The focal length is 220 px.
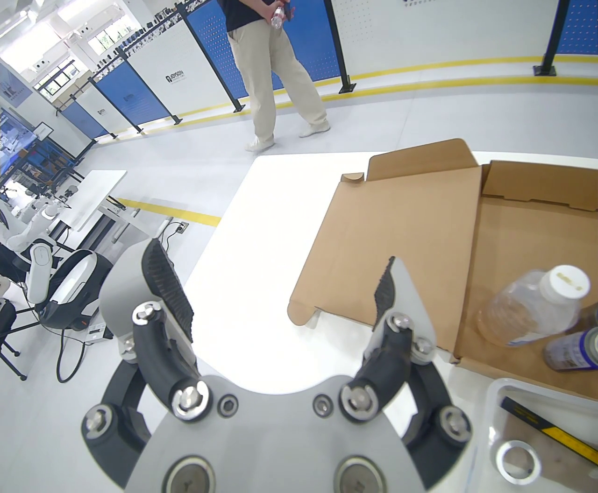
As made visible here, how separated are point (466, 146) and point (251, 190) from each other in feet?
1.658

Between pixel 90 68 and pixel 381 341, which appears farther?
pixel 90 68

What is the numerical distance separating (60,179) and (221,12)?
421.0cm

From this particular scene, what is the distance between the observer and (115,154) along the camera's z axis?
4.125 m

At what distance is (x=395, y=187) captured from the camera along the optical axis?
0.441 metres

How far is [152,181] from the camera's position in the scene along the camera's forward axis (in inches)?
111.78

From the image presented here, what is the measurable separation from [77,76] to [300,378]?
21.001 feet

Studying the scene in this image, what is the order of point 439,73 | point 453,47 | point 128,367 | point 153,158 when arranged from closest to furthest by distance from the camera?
1. point 128,367
2. point 453,47
3. point 439,73
4. point 153,158

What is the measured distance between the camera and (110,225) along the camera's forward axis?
262.8 centimetres

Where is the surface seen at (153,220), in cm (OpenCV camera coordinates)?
(-138.8, -30.7, 236.6)

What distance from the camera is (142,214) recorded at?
8.293 feet

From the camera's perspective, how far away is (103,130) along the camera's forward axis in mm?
4676

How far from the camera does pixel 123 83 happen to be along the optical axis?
10.800ft

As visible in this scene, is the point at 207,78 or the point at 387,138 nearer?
the point at 387,138

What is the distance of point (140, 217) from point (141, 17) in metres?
2.358

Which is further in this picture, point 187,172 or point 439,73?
point 187,172

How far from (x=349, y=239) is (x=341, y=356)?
217mm

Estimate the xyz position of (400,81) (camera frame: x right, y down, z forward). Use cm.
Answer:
(101.2, -144.0, 183.8)

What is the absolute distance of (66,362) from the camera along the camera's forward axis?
5.802ft

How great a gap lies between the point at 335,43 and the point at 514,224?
2.270m

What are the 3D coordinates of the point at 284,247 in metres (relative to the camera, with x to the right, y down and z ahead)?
(0.003, -0.004, 0.522)

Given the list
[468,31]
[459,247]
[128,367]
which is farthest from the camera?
[468,31]

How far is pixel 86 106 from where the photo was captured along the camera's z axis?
4132 millimetres
